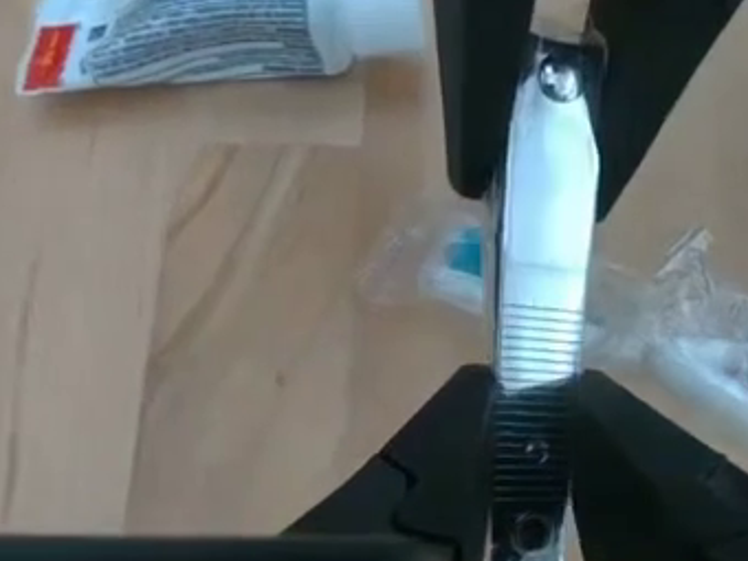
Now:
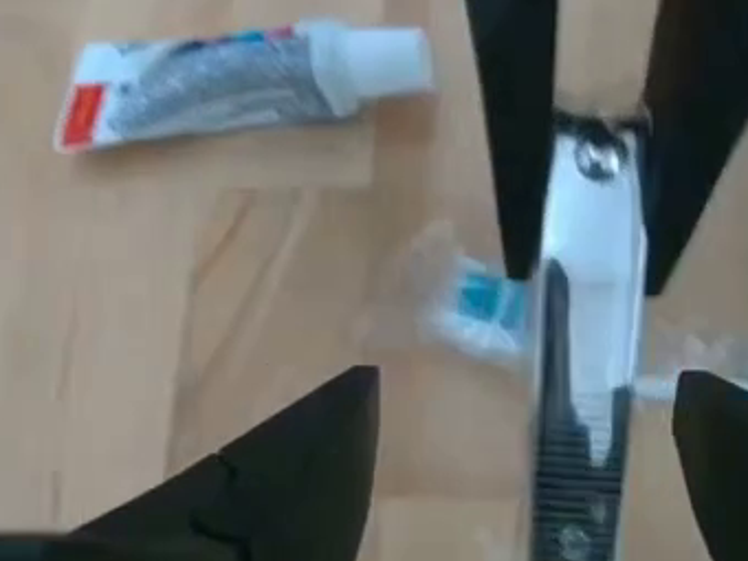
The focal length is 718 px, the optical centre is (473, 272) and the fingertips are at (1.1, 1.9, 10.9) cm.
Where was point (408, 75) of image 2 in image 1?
[404, 36]
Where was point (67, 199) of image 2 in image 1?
[27, 147]
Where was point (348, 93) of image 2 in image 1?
[342, 50]
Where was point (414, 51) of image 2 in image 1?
[412, 11]
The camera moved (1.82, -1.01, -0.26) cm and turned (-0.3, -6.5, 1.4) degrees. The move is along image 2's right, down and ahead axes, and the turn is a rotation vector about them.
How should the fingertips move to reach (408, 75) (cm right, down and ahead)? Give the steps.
In image 1: (404, 36)
Lens distortion: small
With the camera's turn undone = (404, 36) rotated by (0.3, 6.5, -1.4) degrees = (480, 34)
Disparity in x = 480 − 408 = 72 px
Pixels from centre = 480 − 473 = 7 px
Depth = (focal length × move right − pixels from centre × move ahead) ÷ disparity = (718 × 1.82 − 7 × (-0.26)) ÷ 72 = (1306.76 − (-1.82)) ÷ 72 = 1308.58 ÷ 72 = 18.2 cm
Right of the camera = (x − centre x) × depth ÷ focal length = (408 − 473) × 18.2 ÷ 718 = -1.6 cm
Down from the camera = (y − centre y) × depth ÷ focal length = (75 − 272) × 18.2 ÷ 718 = -5.0 cm
Offset = (right, down, depth) − fingertips = (-1.6, -5.0, 18.2) − (1.1, 1.9, 10.9) = (-2.7, -6.9, 7.3) cm
Between the fingers? no
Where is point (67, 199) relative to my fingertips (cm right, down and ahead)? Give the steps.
In image 1: (27, 147)
Lens distortion: small
With the camera's turn undone = (27, 147) rotated by (0.3, 6.5, -1.4) degrees = (130, 160)
Disparity in x = 130 − 67 = 63 px
Pixels from centre = 130 − 473 = -343 px
Depth = (focal length × move right − pixels from centre × move ahead) ÷ disparity = (718 × 1.82 − (-343) × (-0.26)) ÷ 63 = (1306.76 − 89.18) ÷ 63 = 1217.58 ÷ 63 = 19.3 cm
Right of the camera = (x − centre x) × depth ÷ focal length = (67 − 473) × 19.3 ÷ 718 = -10.9 cm
Down from the camera = (y − centre y) × depth ÷ focal length = (199 − 272) × 19.3 ÷ 718 = -2.0 cm
Offset = (right, down, depth) − fingertips = (-10.9, -2.0, 19.3) − (1.1, 1.9, 10.9) = (-12.0, -3.9, 8.4) cm
Between the fingers? no
